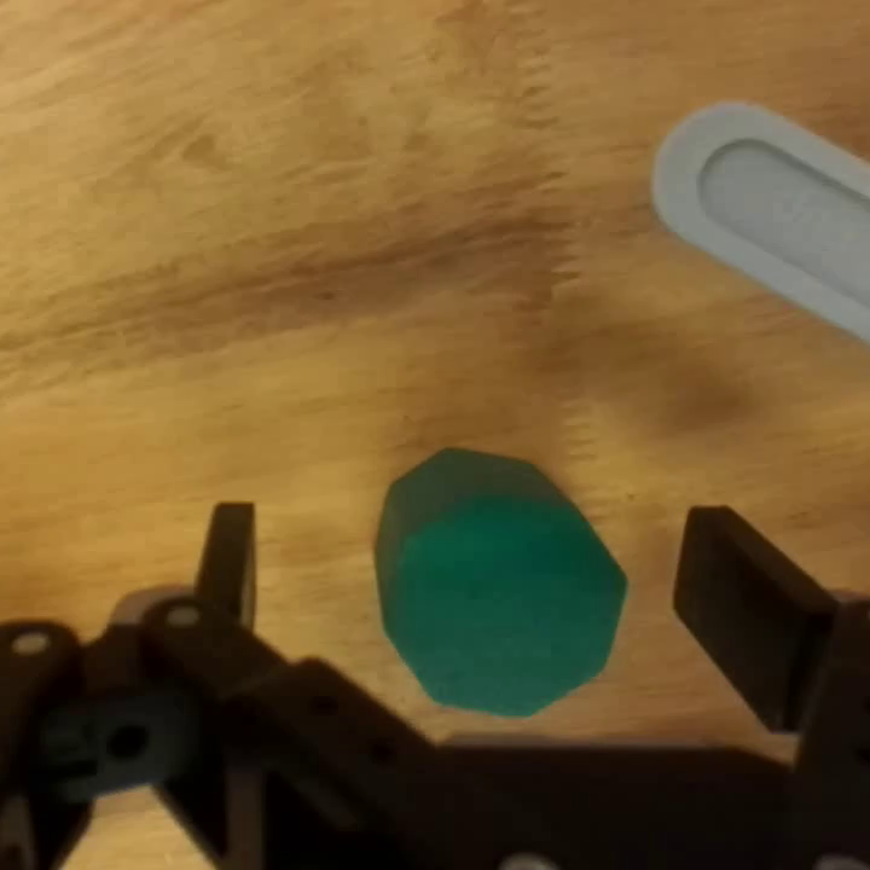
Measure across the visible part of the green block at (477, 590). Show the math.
Actual span ≈ 3.7 cm
Edges: (395, 648), (584, 517)
Apparent span = √((584 - 395)² + (648 - 517)²) = 230 px
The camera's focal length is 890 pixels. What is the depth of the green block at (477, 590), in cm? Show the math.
Depth = focal length × actual span / apparent span = 890 × 3.7 / 230 = 14.3 cm
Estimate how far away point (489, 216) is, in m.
0.17
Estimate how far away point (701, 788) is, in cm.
9.0
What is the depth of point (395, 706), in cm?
18.6
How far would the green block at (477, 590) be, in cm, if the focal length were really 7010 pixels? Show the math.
Depth = focal length × actual span / apparent span = 7010 × 3.7 / 230 = 112.8 cm
